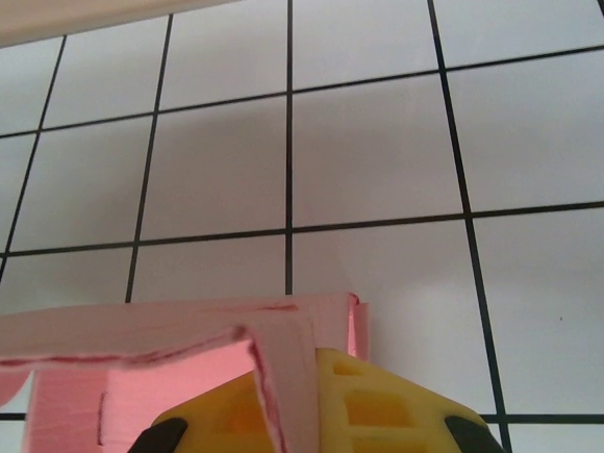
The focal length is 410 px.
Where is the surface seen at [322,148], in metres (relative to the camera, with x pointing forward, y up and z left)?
(0.257, 0.049, -0.013)

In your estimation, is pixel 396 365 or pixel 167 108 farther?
pixel 167 108

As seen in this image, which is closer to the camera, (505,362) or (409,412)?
(409,412)

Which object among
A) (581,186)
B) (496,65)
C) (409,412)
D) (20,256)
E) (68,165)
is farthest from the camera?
(68,165)

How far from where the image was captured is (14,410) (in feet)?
0.78

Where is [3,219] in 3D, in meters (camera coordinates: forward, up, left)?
(0.292, 0.005, 0.213)

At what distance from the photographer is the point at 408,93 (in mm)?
258

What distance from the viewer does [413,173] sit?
0.781ft

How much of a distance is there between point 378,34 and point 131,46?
19.7 centimetres

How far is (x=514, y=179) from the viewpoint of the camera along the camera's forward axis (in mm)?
224

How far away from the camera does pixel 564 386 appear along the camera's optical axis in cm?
18.5

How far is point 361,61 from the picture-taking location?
27.5 centimetres

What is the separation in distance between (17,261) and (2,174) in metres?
0.08

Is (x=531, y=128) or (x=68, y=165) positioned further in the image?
(x=68, y=165)

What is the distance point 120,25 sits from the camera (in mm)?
342

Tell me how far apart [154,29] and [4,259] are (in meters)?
0.21

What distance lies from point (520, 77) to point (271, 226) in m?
0.17

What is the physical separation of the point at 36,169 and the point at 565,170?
349 millimetres

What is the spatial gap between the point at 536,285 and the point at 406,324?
0.07 meters

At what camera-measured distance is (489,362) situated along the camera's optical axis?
195mm

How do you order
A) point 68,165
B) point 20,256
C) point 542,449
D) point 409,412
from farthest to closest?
point 68,165 > point 20,256 > point 542,449 > point 409,412

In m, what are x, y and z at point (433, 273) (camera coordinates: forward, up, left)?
(0.215, -0.025, -0.069)

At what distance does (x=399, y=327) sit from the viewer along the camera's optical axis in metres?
0.21
